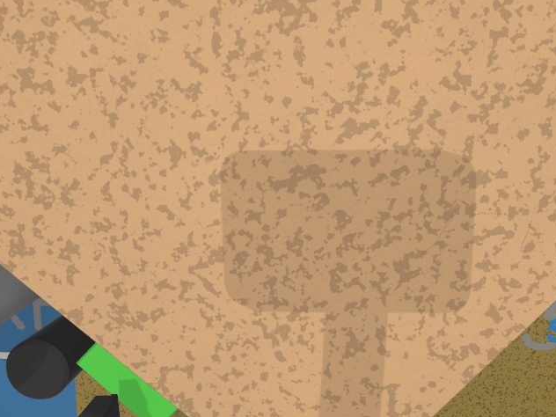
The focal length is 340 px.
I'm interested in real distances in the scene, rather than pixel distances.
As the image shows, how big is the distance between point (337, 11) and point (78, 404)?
209 millimetres

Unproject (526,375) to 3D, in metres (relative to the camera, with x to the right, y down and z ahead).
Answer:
(0.120, 0.081, 0.166)

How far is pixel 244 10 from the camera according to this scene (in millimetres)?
76

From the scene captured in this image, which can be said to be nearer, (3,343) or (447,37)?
(447,37)

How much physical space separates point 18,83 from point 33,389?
0.402 ft

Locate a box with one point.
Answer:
(285, 190)

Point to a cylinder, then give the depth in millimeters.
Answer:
(47,359), 136 millimeters

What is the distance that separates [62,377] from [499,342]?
0.502 ft

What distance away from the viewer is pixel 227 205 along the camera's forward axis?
0.268 ft

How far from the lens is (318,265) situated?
0.272 ft

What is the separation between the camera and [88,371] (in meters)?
0.13

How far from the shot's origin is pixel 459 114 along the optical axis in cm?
7.7

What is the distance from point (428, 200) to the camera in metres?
0.08

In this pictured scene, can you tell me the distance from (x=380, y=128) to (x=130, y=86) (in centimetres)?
5.8

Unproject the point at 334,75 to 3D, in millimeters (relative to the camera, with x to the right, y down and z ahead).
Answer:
(13, -30, 77)

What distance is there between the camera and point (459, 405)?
0.555ft

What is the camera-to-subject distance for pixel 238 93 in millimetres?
78
